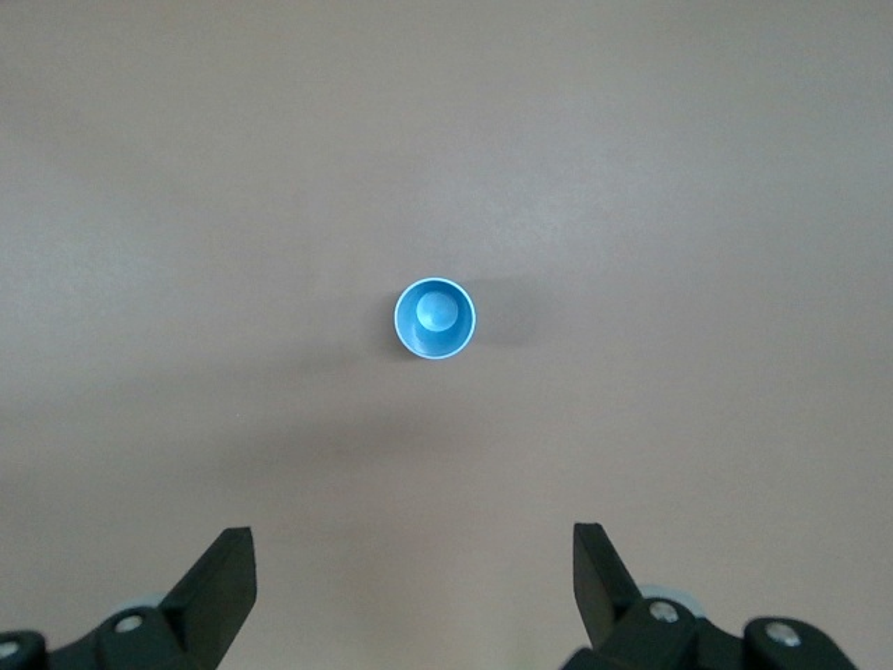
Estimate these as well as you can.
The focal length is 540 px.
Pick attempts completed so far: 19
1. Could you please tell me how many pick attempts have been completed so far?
19 pick attempts
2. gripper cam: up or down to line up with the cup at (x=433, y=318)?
Move the hand up.
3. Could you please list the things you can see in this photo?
I can see a round blue cup and two dark gripper fingers at the bottom edge.
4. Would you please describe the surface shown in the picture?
It is a plain, smooth, greyish-beige surface with soft shadows and faint reflections.
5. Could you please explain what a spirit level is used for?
A spirit level is used to check whether a surface is perfectly horizontal or vertical.
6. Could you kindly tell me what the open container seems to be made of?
It seems to be made of smooth plastic, though I can't be certain from the photo.
